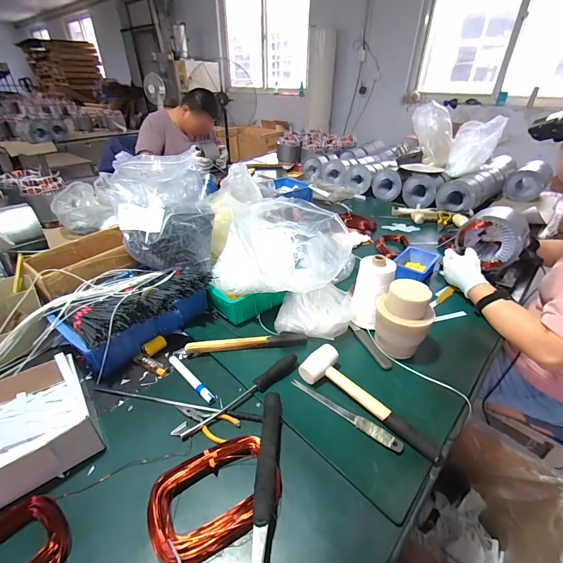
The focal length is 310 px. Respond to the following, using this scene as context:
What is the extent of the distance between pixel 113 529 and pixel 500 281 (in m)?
1.04

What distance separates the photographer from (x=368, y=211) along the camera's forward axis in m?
1.68

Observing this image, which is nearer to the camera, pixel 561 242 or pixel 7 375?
pixel 7 375

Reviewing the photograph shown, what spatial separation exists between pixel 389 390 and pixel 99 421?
21.11 inches

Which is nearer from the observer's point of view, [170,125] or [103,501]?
[103,501]

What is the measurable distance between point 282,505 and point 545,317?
0.66 metres

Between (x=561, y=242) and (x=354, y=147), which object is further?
(x=354, y=147)

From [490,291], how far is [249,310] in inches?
24.11

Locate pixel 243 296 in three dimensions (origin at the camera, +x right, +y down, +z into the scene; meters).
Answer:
(-0.091, 0.036, 0.736)

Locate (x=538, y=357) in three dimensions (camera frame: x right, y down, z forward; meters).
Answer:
(0.560, 0.165, 0.672)

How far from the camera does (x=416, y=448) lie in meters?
0.49

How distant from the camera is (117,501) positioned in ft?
1.48

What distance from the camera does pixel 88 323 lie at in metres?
0.61

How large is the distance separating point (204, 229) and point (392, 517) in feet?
2.22

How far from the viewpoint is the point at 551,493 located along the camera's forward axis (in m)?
0.76

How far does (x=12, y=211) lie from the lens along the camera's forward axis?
1048 mm

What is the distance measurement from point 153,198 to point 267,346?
17.84 inches

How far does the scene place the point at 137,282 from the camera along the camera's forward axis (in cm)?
70.6

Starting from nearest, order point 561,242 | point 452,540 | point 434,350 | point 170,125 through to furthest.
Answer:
point 434,350
point 452,540
point 561,242
point 170,125

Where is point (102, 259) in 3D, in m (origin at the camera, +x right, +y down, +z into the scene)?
(-0.452, -0.055, 0.779)

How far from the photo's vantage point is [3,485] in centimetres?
42.8

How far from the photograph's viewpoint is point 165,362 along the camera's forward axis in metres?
0.65

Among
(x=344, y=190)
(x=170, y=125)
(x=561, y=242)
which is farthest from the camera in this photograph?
(x=170, y=125)
